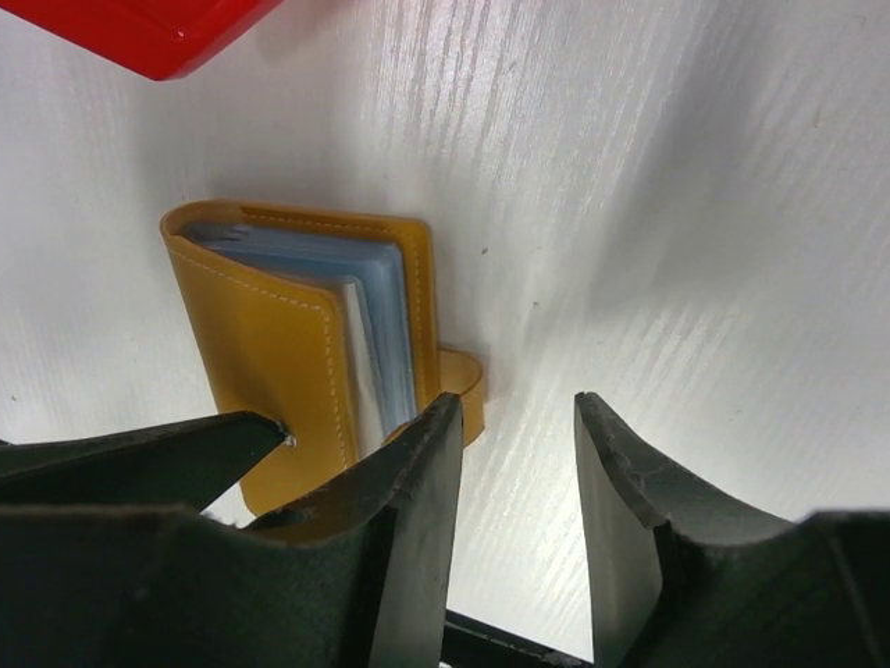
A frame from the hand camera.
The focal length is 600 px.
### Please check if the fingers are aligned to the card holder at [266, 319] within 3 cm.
No

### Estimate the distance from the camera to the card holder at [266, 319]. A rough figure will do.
I'd estimate 15 cm.

